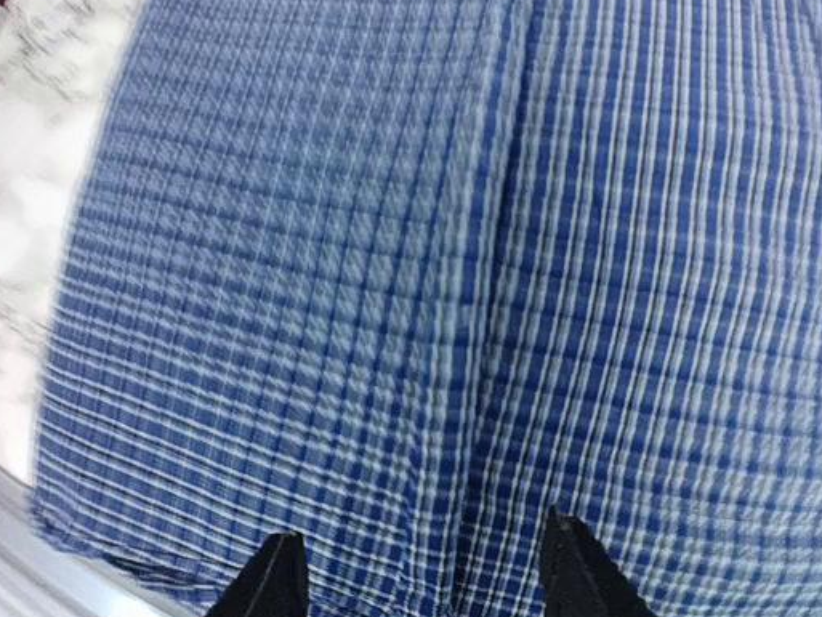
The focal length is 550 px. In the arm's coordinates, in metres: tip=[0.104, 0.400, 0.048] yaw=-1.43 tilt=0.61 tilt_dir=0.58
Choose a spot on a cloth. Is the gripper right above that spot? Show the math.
Cloth: pixel (694, 342)
Where the gripper would land: (446, 509)
Error right in the image ≈ 0.059 m
Error up in the image ≈ 0.038 m
Image right, in the arm's axes = (cos(yaw), sin(yaw)) = (cos(-1.43), sin(-1.43)) = (0.140, -0.990)
Image up, in the arm's axes = (-sin(yaw), cos(yaw)) = (0.990, 0.140)
Move = error right × image right + error up × image up = 0.059 × (0.140, -0.990) + 0.038 × (0.990, 0.140) = (0.046, -0.053) m
New position = tip + move = (0.104, 0.400) + (0.046, -0.053) = (0.150, 0.347) m
Distance to move = √(0.046² + (-0.053)²) = 0.070 m
Lined up (within 0.02 m)? 0.070 ≥ 0.02, so no
